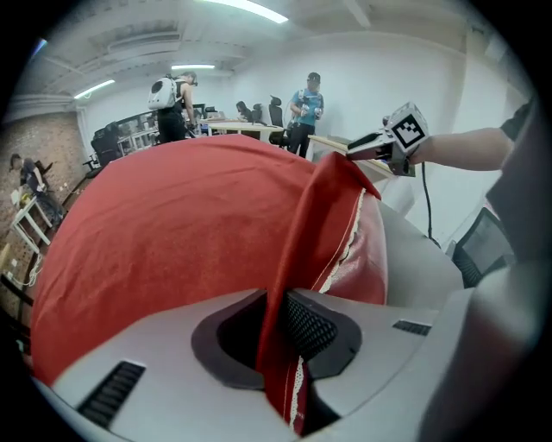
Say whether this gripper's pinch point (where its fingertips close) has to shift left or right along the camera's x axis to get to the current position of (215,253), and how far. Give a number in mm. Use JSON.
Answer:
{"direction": "left", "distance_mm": 79}

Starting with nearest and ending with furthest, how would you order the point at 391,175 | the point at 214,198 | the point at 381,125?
the point at 214,198 → the point at 391,175 → the point at 381,125

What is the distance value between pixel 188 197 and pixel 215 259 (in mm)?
143

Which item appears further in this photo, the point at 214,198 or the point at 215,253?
the point at 214,198

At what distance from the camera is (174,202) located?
0.631 ft

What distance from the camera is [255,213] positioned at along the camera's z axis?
7.76 inches

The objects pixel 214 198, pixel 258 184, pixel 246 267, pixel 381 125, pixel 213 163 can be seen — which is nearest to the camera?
pixel 246 267

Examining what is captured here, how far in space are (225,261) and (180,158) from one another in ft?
1.342

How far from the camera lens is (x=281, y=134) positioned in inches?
80.78

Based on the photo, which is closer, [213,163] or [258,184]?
[258,184]

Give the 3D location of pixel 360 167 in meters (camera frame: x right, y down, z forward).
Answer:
(1.325, -0.812, 1.751)

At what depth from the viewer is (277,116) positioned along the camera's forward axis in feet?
6.748

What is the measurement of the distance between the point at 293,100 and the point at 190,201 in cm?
220.3

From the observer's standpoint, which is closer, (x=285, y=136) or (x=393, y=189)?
(x=393, y=189)

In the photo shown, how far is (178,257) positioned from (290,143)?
2252 mm

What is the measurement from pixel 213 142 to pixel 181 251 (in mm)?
541

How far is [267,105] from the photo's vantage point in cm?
257.5

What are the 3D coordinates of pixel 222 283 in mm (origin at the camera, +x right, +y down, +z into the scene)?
(-55, 65, 118)

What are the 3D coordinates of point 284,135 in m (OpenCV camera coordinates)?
(0.141, -1.539, 2.120)

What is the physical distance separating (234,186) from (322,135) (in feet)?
7.959

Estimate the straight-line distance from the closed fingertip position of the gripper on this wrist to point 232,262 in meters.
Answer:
0.062

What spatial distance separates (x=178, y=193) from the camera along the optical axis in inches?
8.29

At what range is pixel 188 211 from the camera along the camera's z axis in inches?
7.15

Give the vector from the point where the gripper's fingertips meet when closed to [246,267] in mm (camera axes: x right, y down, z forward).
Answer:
(-41, -2, 24)

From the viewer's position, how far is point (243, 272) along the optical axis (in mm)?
130

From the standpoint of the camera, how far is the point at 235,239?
15.8 centimetres
